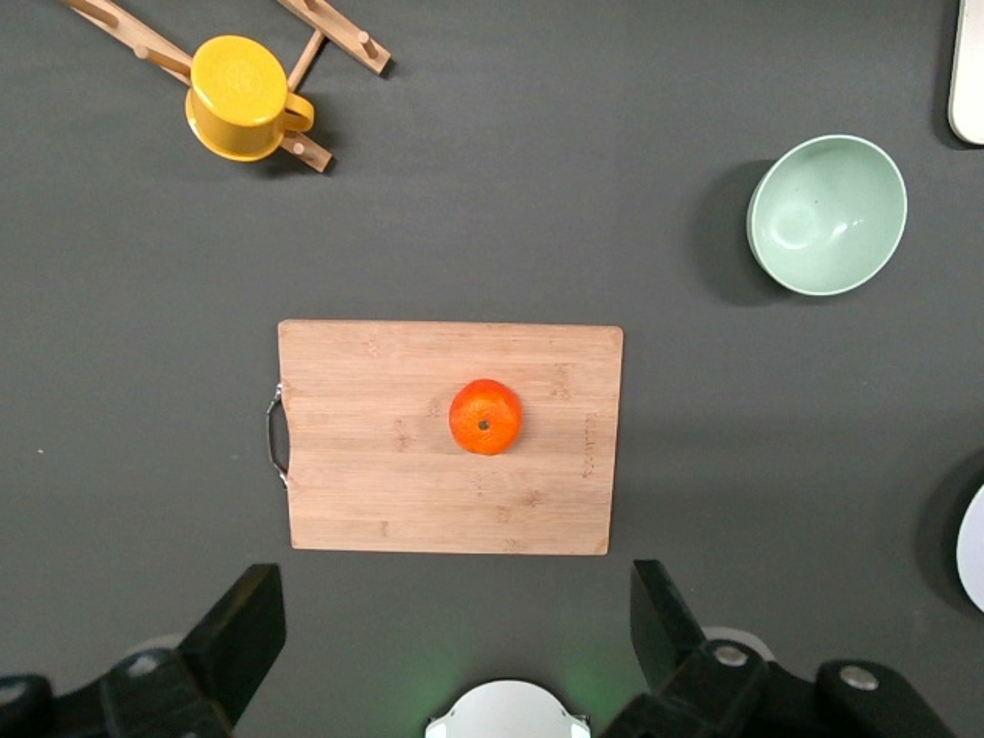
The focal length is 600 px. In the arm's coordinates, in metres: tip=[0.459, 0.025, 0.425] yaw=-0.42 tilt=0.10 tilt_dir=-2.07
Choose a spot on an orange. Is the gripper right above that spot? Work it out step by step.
Orange: pixel (486, 411)
Where the gripper would land: (489, 356)
Offset right in the image ≈ -0.003 m
Offset up in the image ≈ -0.041 m
Image right, in the arm's axes = (cos(yaw), sin(yaw)) = (cos(-0.42), sin(-0.42)) = (0.913, -0.408)
Image up, in the arm's axes = (-sin(yaw), cos(yaw)) = (0.408, 0.913)
Move = offset right * image right + offset up * image up = -0.003 * (0.913, -0.408) + (-0.041) * (0.408, 0.913) = (-0.019, -0.036) m
New position = tip + move = (0.459, 0.025) + (-0.019, -0.036) = (0.440, -0.011) m
Distance to move = sqrt((-0.019)^2 + (-0.036)^2) = 0.041 m
Lined up (within 0.02 m)? 0.041 >= 0.02, so no
